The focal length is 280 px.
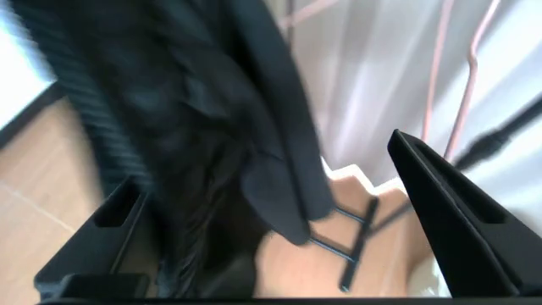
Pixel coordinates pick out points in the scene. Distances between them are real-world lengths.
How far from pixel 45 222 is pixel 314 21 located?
1.34m

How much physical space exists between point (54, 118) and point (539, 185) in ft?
6.60

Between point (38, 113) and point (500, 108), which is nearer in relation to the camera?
point (500, 108)

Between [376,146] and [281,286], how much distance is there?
2.042ft

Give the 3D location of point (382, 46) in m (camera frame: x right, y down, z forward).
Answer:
(0.258, -0.243, 0.618)

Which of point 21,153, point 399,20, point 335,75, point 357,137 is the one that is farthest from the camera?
point 21,153

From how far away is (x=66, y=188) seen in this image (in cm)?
122.5

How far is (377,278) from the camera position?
101.6cm

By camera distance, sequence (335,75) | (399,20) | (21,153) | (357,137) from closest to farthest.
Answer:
(399,20), (335,75), (357,137), (21,153)

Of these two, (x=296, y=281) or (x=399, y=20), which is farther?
(x=296, y=281)

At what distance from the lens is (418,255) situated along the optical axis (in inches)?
41.36

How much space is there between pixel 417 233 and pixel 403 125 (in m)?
0.53

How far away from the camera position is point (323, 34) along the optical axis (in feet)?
2.17

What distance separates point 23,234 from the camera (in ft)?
3.77

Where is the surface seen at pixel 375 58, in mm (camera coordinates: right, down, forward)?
(257, -230, 656)

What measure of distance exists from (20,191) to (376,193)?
1.58 m

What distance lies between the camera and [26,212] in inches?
46.72

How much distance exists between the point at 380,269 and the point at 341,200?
0.976ft

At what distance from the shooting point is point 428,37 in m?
0.55

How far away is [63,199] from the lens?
47.41 inches

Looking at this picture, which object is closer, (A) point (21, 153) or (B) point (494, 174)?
(B) point (494, 174)

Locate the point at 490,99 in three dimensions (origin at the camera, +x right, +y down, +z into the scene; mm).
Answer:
(500, -121, 607)

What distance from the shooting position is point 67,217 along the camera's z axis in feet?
3.84
